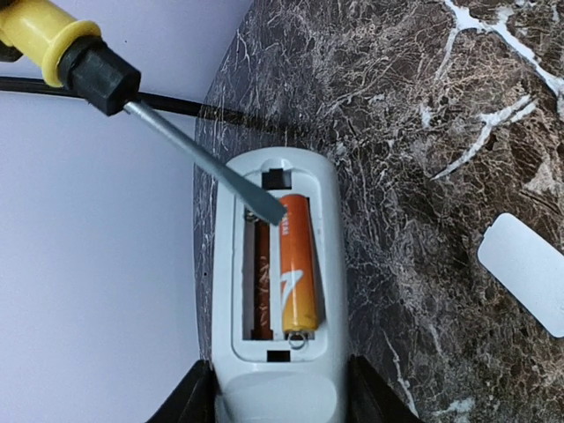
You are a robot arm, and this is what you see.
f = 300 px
(1) Tell me the distance from the viewpoint to the orange battery seen at (296, 237). (in m) Just the number.
Solution: 0.090
(2) Tell me the distance from the viewpoint to the screwdriver seen at (71, 53). (in m) Just the number.
Solution: 0.051
(3) In the real world, how long is the orange battery seen at (296, 237)? (in m) Just the number.
Solution: 0.042
